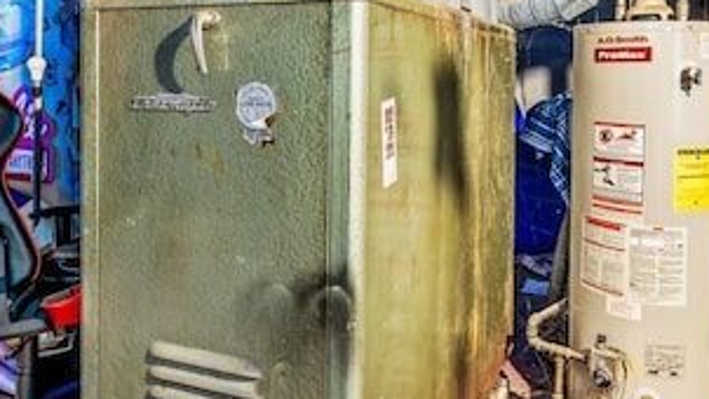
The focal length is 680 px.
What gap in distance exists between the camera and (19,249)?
2470 millimetres

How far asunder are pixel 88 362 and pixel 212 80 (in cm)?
72

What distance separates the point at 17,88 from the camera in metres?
3.22

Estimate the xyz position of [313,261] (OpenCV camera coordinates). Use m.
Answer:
(-0.08, 0.12, 1.37)

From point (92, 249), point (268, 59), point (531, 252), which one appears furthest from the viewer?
point (531, 252)

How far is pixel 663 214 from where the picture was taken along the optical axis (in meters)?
2.22

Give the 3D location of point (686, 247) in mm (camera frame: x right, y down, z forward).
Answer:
(1109, 157, 2227)

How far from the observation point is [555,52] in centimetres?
405

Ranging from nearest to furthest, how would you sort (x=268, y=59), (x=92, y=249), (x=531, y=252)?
1. (x=268, y=59)
2. (x=92, y=249)
3. (x=531, y=252)

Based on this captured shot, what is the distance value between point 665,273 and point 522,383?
1.00 meters

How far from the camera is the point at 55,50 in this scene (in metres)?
3.30

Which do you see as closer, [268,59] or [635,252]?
[268,59]

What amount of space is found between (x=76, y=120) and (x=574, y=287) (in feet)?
8.11

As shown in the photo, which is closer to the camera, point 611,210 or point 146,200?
point 146,200

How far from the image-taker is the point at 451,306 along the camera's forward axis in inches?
76.8

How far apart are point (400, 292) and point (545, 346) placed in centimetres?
121

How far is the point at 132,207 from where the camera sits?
1.53 m

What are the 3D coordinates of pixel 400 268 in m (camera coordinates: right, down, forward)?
(0.11, 0.15, 1.55)

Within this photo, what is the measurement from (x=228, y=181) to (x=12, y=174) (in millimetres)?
2306

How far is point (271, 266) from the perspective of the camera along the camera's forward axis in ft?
4.62

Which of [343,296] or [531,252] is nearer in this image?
[343,296]

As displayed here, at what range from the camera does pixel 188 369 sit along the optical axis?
1513 mm

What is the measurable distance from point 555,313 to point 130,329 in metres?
1.75
